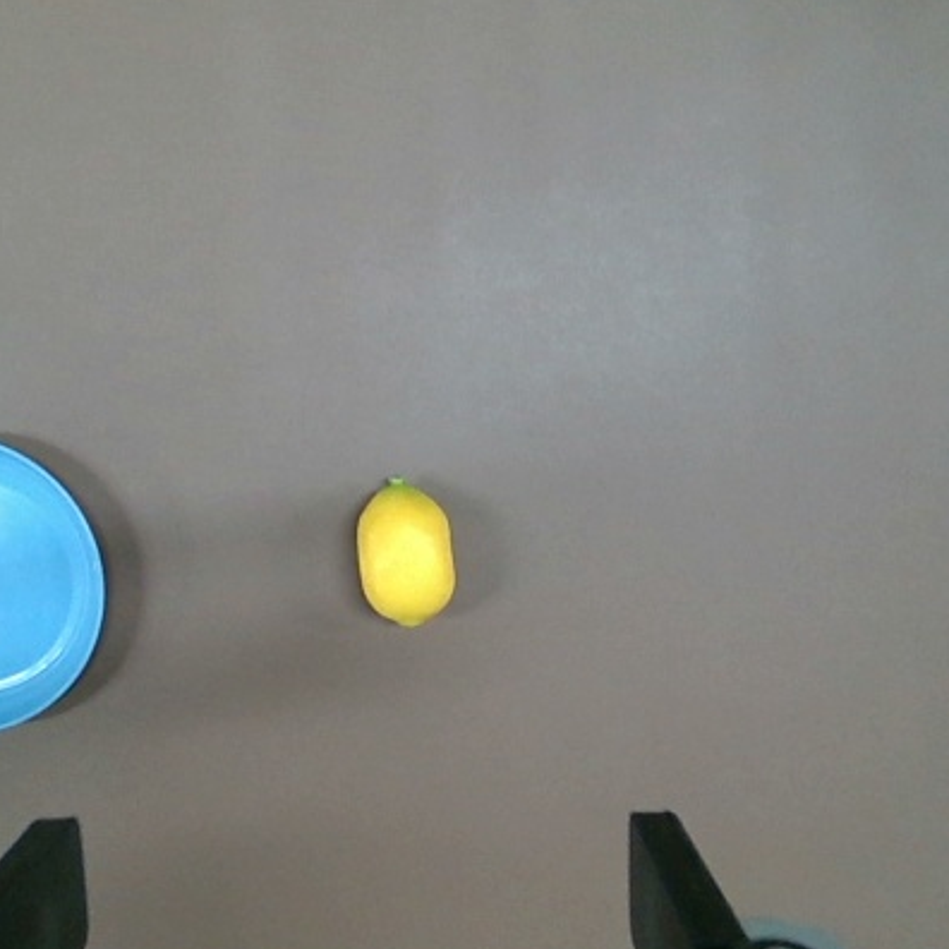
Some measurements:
Is the closest approach of the TCP's axis to the lemon near (408, 554) within 1cm? (yes/no)
no
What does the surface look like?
It is a plain, smooth grey-brown surface.
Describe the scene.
A yellow lemon with a green tip lies on a plain grey-brown surface, with part of a round blue plate at the left edge. Two dark gripper fingers reach in from the bottom, and a bit of a pale blue object shows near the bottom right corner.
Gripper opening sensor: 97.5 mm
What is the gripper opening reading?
The gripper opening reads 97.5 mm.
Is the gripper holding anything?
No, nothing is held between the gripper's fingers.
